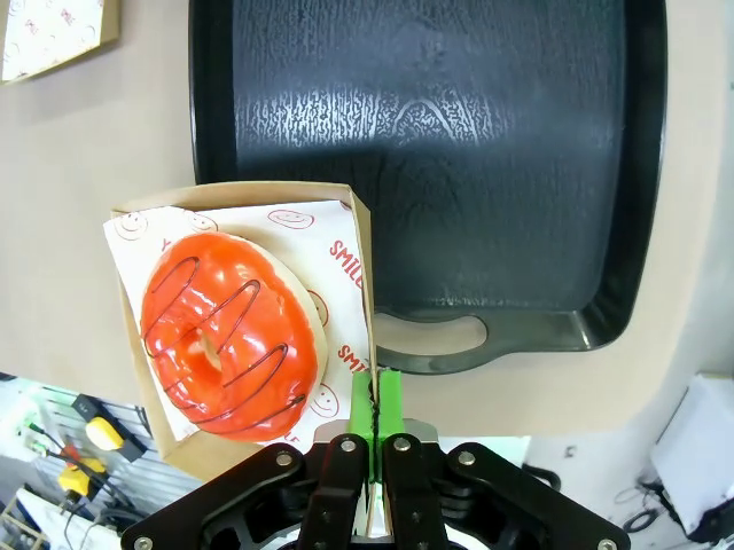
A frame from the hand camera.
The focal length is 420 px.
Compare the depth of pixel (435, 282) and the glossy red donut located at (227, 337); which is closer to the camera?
The glossy red donut located at (227, 337).
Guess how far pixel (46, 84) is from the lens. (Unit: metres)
0.238 metres.
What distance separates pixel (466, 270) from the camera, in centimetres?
27.0 centimetres.
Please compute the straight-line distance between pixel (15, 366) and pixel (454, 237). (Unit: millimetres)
516 millimetres.
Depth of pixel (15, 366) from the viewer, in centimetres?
37.1 centimetres.
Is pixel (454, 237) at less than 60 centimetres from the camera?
Yes.
